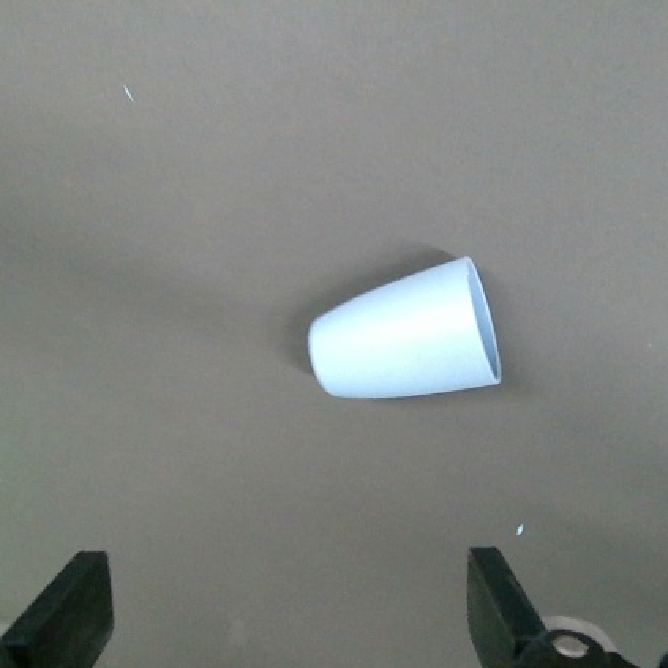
Measured along its longest side, the cup is about 5 inches.
A grasp on the cup requires a jaw opening of about 3 inches.
